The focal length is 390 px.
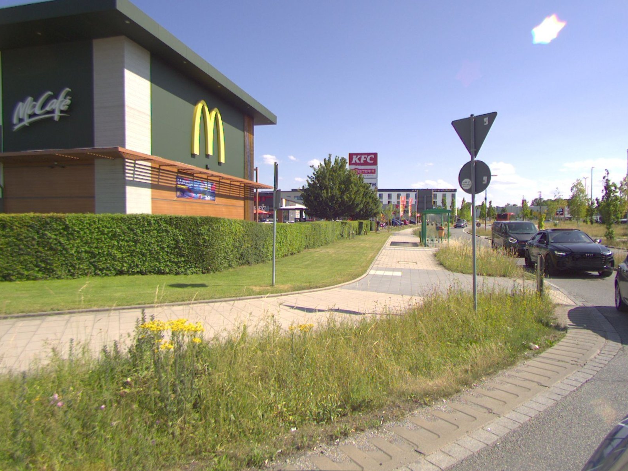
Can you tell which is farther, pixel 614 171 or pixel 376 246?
pixel 614 171

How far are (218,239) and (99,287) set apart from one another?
3.86m

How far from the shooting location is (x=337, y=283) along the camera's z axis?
1018cm

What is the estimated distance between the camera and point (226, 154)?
80.6 feet

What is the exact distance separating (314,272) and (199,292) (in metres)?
4.48

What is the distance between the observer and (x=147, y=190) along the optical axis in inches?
679

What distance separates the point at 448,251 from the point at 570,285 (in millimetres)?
6040

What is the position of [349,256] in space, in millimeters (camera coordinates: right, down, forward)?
(1635, 914, 17795)

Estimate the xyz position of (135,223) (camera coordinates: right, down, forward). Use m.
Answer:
(-4.92, -0.31, 10.79)

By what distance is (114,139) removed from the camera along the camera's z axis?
1601 cm

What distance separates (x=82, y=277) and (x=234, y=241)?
446cm

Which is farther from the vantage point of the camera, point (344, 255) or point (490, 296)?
point (344, 255)

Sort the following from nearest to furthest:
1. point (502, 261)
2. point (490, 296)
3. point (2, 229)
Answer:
1. point (490, 296)
2. point (2, 229)
3. point (502, 261)

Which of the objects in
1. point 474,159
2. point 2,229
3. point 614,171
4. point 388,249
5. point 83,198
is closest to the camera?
point 474,159

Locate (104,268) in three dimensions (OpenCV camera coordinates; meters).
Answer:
(-5.63, 0.85, 10.56)

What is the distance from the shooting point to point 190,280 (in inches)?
408

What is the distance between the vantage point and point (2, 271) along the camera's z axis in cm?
962

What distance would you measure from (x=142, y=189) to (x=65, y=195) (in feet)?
10.3

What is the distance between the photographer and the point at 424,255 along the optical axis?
19505 millimetres

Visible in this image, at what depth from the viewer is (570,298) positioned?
9407 millimetres

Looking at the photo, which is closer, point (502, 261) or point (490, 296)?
point (490, 296)

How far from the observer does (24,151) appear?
15.1m

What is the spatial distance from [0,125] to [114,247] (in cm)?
1211
